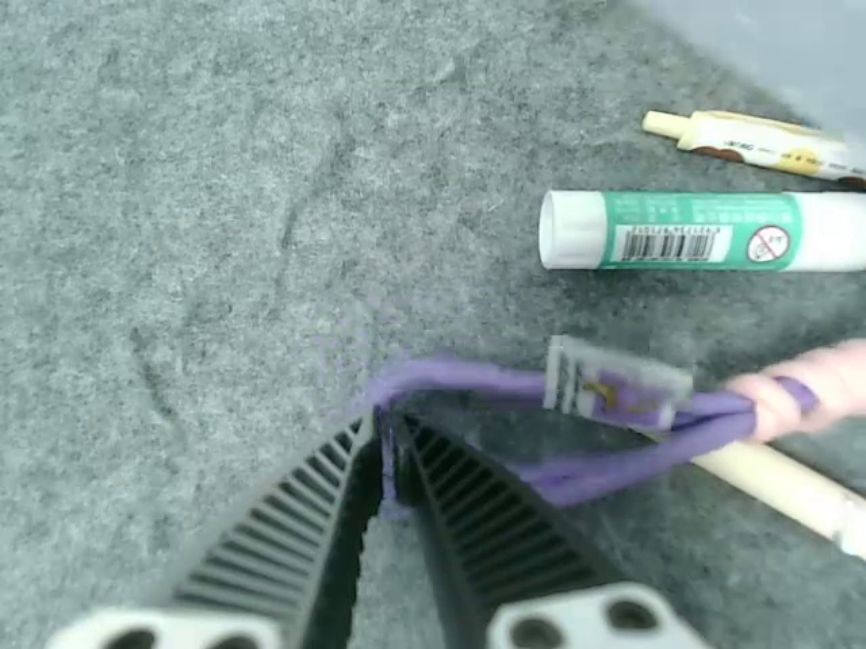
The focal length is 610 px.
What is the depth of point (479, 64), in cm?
18.3
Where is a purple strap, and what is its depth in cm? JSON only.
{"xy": [459, 387], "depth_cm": 15.5}
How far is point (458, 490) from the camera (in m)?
0.103
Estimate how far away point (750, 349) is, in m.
0.158
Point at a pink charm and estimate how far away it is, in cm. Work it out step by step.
Position in the image: (827, 387)
Edge pixels: (794, 359), (818, 430)
Size in the image = √((818 − 794)² + (430 − 359)²) = 75 px
Actual size ≈ 1.7 cm
Depth = focal length × actual size / size in the image = 610 × 1.7 / 75 = 13.8 cm
